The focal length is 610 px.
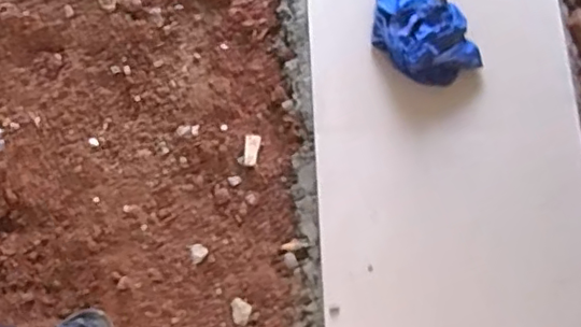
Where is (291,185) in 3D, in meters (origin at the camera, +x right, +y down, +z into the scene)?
(0.000, 0.049, 1.340)

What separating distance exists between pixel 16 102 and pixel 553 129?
46.10 inches

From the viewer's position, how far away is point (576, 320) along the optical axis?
126.9 cm

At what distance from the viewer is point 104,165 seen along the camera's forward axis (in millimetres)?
1323

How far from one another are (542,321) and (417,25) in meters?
0.68

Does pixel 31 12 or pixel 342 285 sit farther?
pixel 31 12

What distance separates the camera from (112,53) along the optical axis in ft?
4.60

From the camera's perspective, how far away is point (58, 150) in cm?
132.2

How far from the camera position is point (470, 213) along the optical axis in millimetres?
1315

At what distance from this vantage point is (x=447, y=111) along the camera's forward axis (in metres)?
1.40

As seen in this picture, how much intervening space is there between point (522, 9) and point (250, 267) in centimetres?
85.3

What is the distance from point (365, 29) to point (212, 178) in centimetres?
48.5

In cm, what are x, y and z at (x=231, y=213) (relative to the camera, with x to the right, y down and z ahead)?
(-12.8, 10.9, 132.4)

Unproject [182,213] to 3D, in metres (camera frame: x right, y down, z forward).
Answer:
(-0.234, 0.108, 1.316)

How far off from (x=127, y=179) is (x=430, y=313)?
0.70 meters

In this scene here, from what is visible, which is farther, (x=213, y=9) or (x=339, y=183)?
(x=213, y=9)

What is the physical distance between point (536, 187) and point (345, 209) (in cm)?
40.9

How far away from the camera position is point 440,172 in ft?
4.43

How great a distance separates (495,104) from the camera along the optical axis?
138.5 cm

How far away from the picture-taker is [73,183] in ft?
4.29

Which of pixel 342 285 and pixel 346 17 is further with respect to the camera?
pixel 346 17
